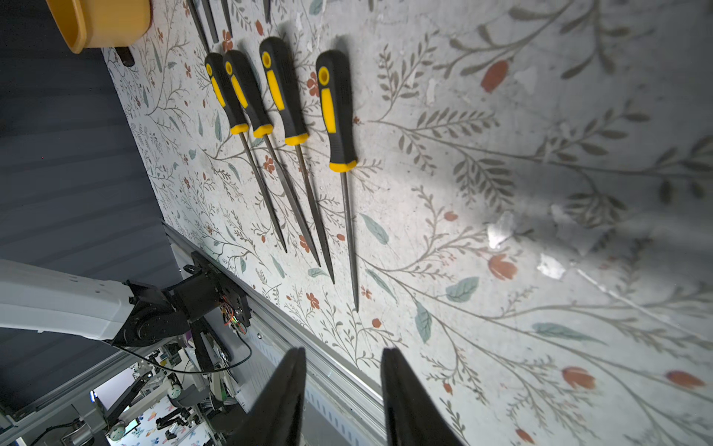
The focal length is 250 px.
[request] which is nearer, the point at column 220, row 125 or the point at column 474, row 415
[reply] point at column 474, row 415
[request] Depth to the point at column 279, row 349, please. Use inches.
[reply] 14.3
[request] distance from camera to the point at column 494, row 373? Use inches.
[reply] 5.7
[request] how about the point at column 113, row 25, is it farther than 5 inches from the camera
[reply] yes
